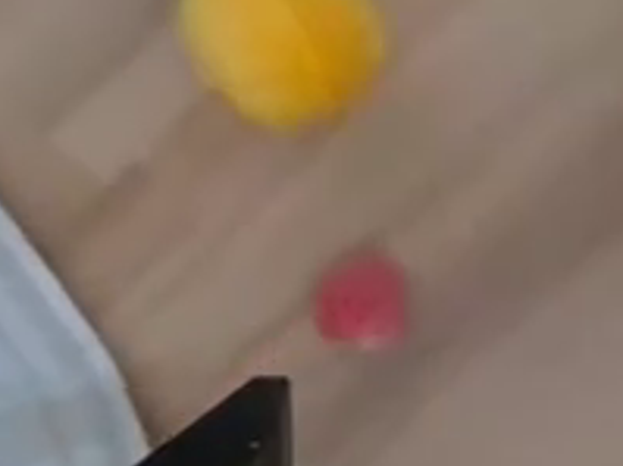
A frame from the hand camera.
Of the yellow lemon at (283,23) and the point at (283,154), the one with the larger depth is the point at (283,154).
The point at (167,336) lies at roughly 0.315 meters from the camera.
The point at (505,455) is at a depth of 0.316 meters.
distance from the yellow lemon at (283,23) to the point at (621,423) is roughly 0.163 meters
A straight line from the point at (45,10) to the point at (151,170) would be 0.056 meters long.
